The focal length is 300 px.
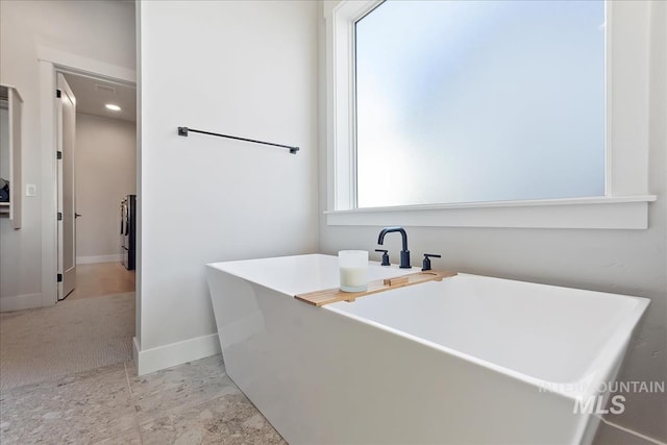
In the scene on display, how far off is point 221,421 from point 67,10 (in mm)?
3695

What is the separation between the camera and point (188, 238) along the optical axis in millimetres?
1750

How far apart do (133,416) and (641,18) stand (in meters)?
2.33

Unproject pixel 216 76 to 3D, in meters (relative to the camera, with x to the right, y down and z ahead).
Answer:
(-0.72, -0.89, 1.85)

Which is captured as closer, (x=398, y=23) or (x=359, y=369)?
(x=359, y=369)

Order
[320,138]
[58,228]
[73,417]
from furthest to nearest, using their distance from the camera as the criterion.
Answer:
[58,228]
[320,138]
[73,417]

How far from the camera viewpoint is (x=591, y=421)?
0.49 m

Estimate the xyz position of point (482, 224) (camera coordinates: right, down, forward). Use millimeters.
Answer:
(662, 9, 1354)

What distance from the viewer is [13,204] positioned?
255 centimetres

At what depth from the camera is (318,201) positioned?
2.36m

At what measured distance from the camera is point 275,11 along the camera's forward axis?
2.12 meters

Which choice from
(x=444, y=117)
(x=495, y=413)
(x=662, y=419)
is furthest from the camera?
(x=444, y=117)

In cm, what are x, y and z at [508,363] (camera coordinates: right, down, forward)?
(60, 48, 104)

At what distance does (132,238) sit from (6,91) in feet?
7.47

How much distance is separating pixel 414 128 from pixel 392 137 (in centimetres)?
17

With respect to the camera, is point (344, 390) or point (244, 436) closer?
point (344, 390)

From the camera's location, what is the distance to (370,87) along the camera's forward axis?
215cm

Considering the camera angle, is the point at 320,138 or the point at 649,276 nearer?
the point at 649,276

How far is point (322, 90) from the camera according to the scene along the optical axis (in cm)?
230

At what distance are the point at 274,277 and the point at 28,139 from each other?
2753 mm

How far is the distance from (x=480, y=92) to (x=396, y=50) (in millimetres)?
703

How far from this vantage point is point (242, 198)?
197 centimetres

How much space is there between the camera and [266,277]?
175cm
